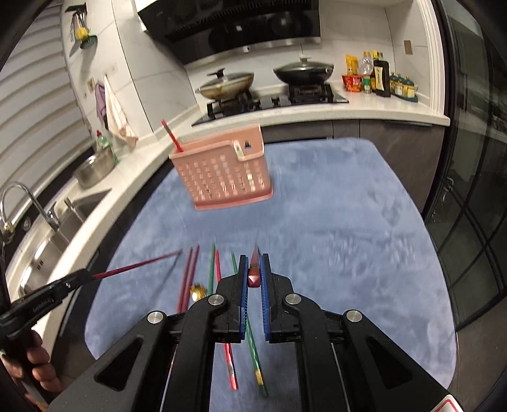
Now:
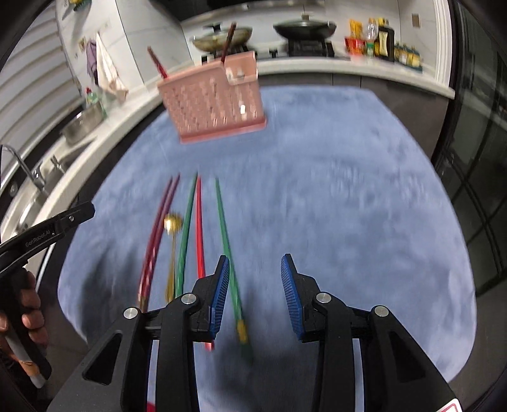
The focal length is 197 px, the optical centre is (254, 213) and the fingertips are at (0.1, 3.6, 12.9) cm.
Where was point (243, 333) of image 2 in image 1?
[260, 378]
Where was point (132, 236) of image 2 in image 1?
[160, 299]
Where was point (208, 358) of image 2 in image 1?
[233, 395]
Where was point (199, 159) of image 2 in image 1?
[214, 231]
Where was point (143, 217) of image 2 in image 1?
[168, 282]
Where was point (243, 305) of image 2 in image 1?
[259, 357]
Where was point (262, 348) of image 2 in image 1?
[274, 388]
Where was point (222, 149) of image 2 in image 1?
[235, 221]
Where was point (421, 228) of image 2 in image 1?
[406, 288]
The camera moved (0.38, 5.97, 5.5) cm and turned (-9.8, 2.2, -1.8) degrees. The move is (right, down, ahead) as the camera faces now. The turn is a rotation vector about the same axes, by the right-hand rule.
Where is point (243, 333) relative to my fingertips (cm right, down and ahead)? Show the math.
Match in image 1: (260, 378)
Lens distortion: too large to triangulate
Depth: about 15.6 cm
Right of the camera: about -1.0 cm
Down from the camera: about 11.1 cm
Offset = (right, down, depth) - fingertips = (-1.0, 11.1, 15.6) - (0.1, 3.6, 12.9) = (-1.1, 7.5, 2.7) cm
Between the fingers? no
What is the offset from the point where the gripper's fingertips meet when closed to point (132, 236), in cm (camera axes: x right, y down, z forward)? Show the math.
Match in image 1: (160, 299)
Lens distortion: too large to triangulate
Depth: about 25.3 cm
Right of the camera: about -18.4 cm
Down from the camera: about 3.6 cm
Offset = (right, down, depth) - fingertips = (-18.4, 3.6, 25.3) - (0.1, 3.6, 12.9) = (-18.5, 0.0, 12.4) cm
Between the fingers? no
